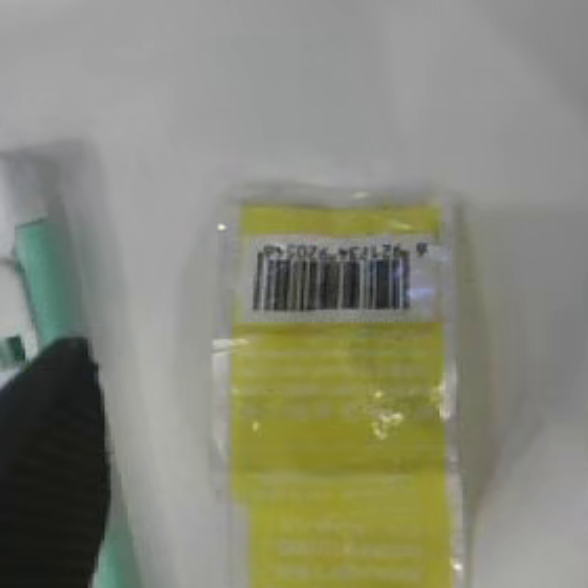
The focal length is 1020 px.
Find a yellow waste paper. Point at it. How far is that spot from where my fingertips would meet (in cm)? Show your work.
Where the fingertips would meet: pixel (343, 364), depth ≈ 12.1 cm
Yellow waste paper: pixel (340, 463), depth ≈ 15.7 cm
Forward = object depth − fingertip depth = 15.7 − 12.1 = 3.6 cm
Right of the fingertips ≈ -0.1 cm
Down from the fingertips ≈ 2.2 cm
Total distance = √(forward² + right² + down²) = √(3.6² + (-0.1)² + 2.2²) = 4.2 cm
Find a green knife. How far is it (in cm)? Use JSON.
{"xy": [17, 294], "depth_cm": 16.2}
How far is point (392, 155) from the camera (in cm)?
17.1
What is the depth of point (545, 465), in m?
0.169
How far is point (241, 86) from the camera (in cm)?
17.3
